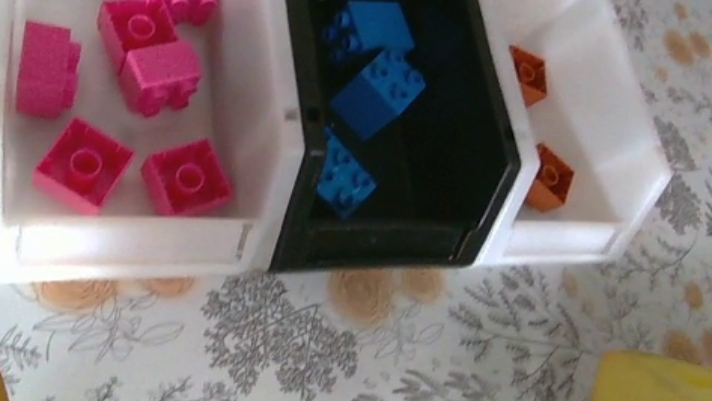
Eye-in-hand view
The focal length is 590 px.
Operator: Which direction, as seen by the camera, would carry the blue lego seen at (383, 89) toward the magenta brick seen at (136, 21) rather than away from it: left or right?
Robot: left
Operator: If a scanner swept across the photo starting from its right edge, which would it reach first, the magenta brick seen at (136, 21) or the blue lego seen at (383, 89)?
Robot: the blue lego
Operator: If y counts upward from the bottom of the image, does max(y of the pink lego seen at (86, 163), y of the blue lego seen at (383, 89)) equal the y of the pink lego seen at (86, 163)?
Robot: no
Operator: Someone facing the camera is told to glance toward the pink lego seen at (86, 163). With 12 o'clock straight ahead, should they glance nearer 9 o'clock or 3 o'clock?
Robot: 3 o'clock
Operator: If this picture were rotated 90 degrees clockwise, which of the blue lego seen at (383, 89) or the pink lego seen at (86, 163) would be further left?
Robot: the pink lego
